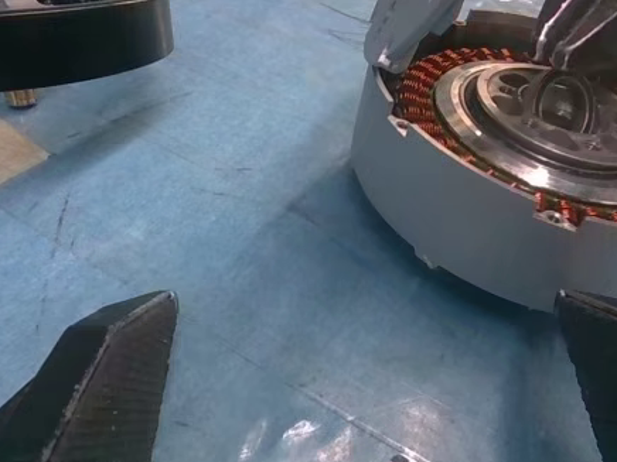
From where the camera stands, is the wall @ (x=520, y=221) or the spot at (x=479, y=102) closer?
The wall @ (x=520, y=221)
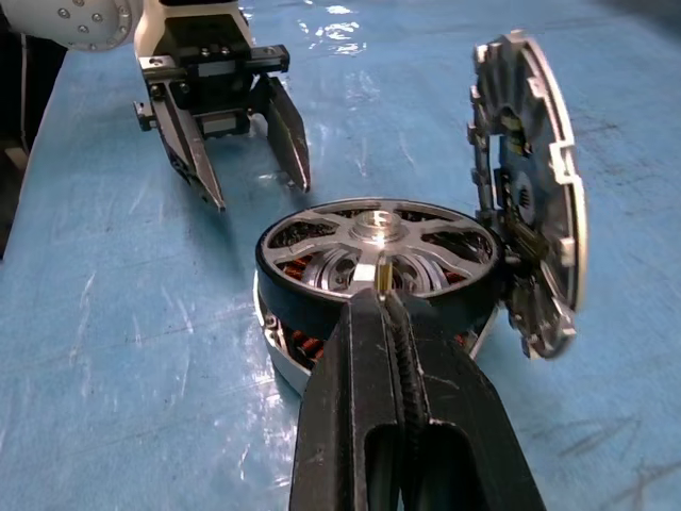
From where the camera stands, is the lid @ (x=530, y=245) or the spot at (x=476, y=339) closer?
The lid @ (x=530, y=245)
